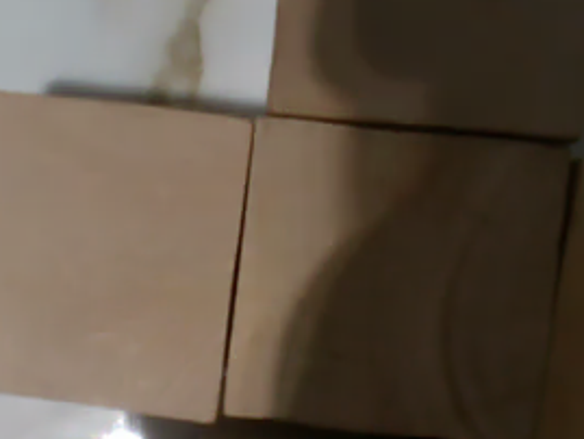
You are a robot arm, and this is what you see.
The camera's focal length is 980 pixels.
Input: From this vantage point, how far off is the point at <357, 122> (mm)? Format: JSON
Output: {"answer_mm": 189}
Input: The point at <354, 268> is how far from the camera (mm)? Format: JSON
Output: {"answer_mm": 187}
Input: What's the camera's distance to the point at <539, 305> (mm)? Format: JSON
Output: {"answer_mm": 189}
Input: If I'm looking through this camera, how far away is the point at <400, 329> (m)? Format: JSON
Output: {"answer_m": 0.187}
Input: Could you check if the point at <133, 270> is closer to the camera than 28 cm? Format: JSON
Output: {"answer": true}
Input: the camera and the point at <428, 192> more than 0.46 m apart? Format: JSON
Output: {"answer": false}
